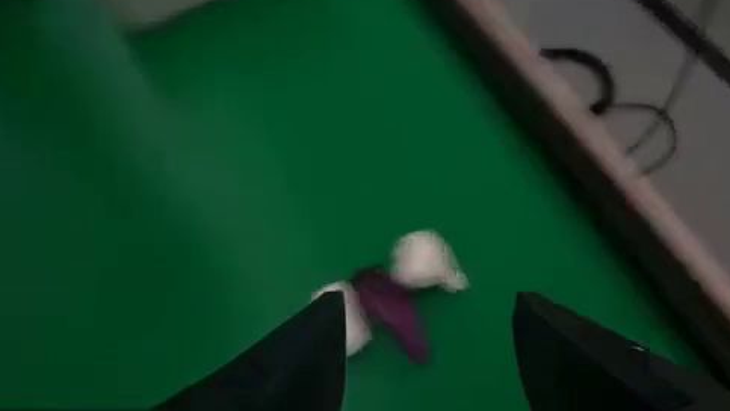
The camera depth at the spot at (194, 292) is 27.4 cm.
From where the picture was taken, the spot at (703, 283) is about 22.8 cm away.
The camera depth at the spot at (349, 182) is 29.7 cm.
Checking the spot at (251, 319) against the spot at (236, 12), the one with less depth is the spot at (251, 319).
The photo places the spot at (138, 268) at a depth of 28.5 cm.
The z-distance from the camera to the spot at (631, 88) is 129.7 cm.
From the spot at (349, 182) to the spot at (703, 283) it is 19.3 cm.
